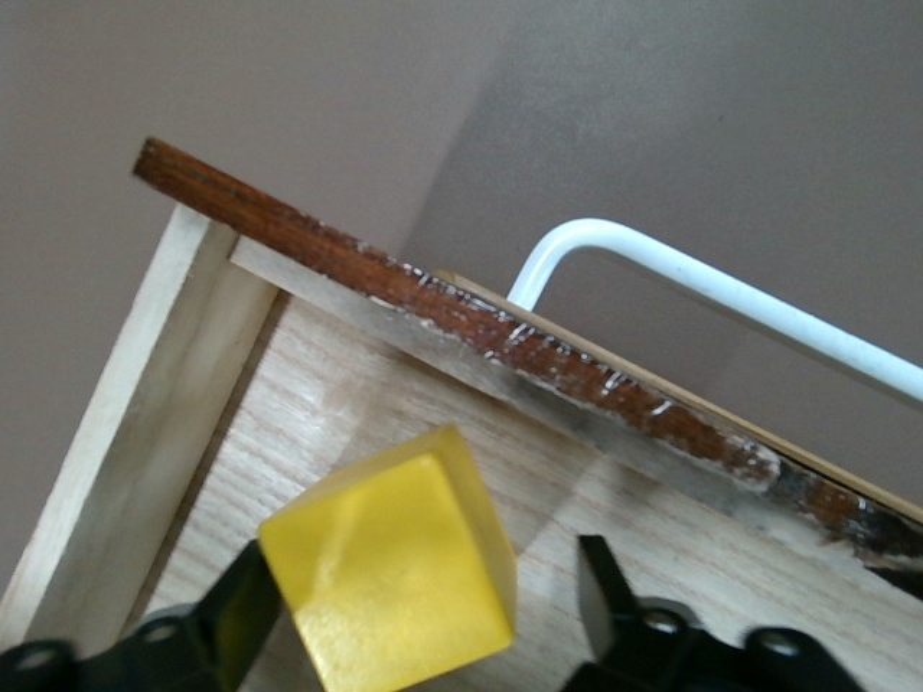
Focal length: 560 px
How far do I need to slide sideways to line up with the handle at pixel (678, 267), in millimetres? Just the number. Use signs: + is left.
-64

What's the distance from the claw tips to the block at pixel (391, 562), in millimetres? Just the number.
40

